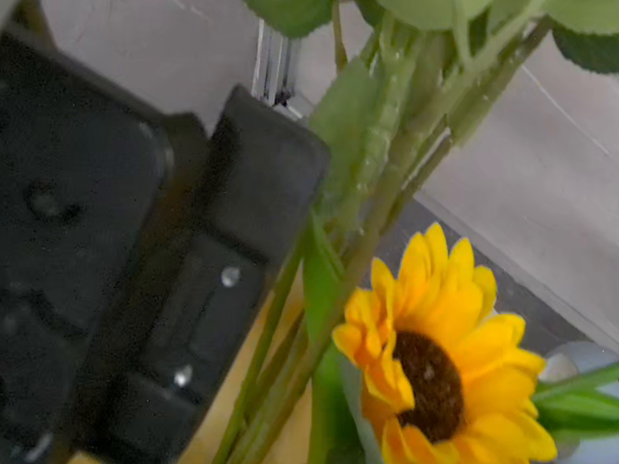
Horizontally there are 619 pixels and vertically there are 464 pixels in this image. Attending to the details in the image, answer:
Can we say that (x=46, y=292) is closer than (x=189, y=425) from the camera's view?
Yes

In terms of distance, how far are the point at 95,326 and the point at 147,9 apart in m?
0.463

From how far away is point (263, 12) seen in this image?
13.0 cm

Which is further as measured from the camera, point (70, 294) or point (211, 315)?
point (211, 315)

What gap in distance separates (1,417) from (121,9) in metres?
0.446

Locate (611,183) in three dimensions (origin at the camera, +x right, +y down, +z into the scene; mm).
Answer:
(264, -39, 433)

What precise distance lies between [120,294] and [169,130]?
0.022 m

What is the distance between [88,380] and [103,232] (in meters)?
0.025

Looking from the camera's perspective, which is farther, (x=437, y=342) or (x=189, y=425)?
(x=437, y=342)

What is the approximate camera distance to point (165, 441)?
0.106 m

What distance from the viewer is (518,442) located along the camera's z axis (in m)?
0.139

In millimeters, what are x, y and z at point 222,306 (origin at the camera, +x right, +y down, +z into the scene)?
(-14, 12, 100)

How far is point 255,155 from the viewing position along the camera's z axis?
96 millimetres

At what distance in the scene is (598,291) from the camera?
49.2 centimetres

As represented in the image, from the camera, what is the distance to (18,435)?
87 millimetres

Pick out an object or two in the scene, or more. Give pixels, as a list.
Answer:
- sunflower [433, 376]

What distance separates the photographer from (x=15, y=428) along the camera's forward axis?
0.087m

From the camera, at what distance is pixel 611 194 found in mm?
438
